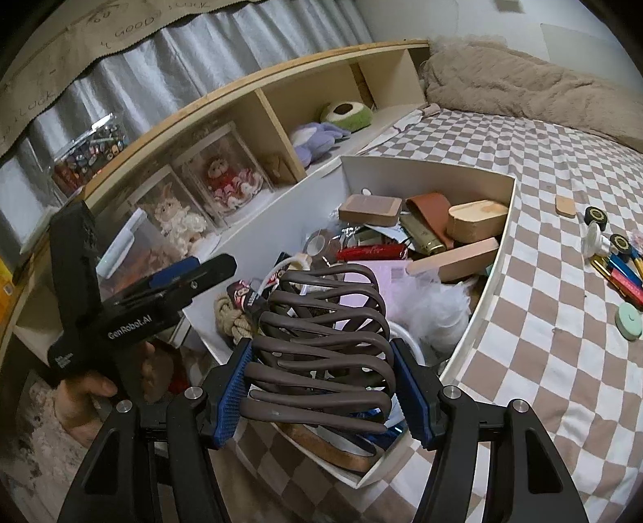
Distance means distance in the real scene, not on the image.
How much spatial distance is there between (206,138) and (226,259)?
1.347 feet

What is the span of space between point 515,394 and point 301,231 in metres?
0.329

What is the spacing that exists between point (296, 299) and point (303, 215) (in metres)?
0.252

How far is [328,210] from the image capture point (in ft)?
1.265

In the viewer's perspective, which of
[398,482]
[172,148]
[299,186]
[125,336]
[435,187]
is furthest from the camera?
[172,148]

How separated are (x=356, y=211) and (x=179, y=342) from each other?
0.999 feet

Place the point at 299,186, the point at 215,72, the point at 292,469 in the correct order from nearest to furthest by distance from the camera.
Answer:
the point at 292,469 < the point at 299,186 < the point at 215,72

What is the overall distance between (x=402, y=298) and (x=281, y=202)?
20.2cm

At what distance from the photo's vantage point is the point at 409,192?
12.94 inches

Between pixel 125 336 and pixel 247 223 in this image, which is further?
pixel 247 223

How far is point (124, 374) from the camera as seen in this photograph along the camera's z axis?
12.1cm

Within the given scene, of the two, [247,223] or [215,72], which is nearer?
[247,223]

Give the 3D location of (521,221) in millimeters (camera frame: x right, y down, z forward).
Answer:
(311, -68, 300)

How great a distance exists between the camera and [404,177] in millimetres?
319

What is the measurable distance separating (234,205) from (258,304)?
0.380m

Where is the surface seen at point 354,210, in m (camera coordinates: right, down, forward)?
(0.041, -0.063, 0.307)

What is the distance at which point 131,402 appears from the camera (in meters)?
0.059

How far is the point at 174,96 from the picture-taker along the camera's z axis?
1.784ft

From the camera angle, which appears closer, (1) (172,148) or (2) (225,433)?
(2) (225,433)

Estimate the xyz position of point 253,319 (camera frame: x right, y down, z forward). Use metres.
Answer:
(-0.069, 0.059, 0.248)

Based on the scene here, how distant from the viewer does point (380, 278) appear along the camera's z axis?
22.1 centimetres

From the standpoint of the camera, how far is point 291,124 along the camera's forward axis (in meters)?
0.755

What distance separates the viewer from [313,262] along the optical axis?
0.950 ft
